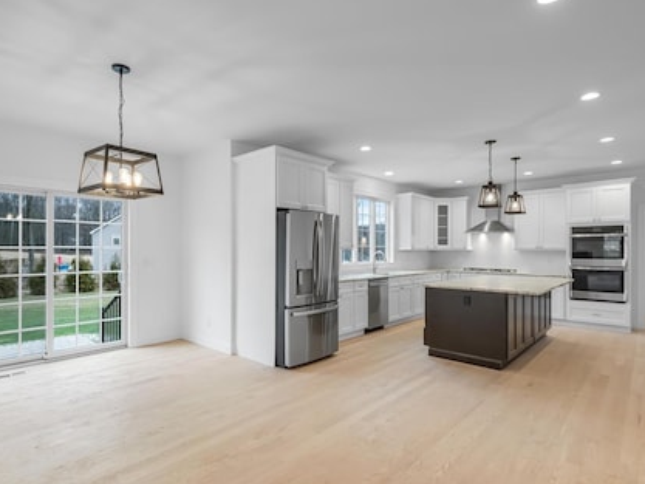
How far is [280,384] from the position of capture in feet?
13.6

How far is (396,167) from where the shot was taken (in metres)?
7.03

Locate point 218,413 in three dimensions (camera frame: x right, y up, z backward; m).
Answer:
(-0.88, -1.45, -3.37)

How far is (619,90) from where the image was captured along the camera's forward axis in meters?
3.83

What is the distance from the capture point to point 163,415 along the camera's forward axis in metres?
3.30

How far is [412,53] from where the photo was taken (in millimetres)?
3001

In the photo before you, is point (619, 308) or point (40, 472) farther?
point (619, 308)

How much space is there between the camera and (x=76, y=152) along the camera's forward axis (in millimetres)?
4856

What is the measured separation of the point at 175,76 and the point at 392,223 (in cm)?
602

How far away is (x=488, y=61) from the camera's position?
3163mm

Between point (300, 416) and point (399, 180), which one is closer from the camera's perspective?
point (300, 416)

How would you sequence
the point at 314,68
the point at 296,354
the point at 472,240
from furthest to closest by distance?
the point at 472,240 > the point at 296,354 > the point at 314,68

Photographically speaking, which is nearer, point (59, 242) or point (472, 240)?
point (59, 242)

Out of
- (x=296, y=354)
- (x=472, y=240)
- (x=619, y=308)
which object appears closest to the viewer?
(x=296, y=354)

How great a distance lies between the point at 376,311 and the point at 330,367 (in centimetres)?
220

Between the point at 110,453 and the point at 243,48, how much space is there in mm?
2936

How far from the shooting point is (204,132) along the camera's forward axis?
15.6 feet

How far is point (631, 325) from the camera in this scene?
725 cm

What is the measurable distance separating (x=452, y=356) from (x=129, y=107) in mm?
4600

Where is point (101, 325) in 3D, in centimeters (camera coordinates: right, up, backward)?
(-297, -112, -521)

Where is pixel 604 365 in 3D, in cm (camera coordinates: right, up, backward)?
(326, -145, -509)

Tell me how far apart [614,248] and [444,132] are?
4.17m

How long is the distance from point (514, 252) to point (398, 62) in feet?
21.4
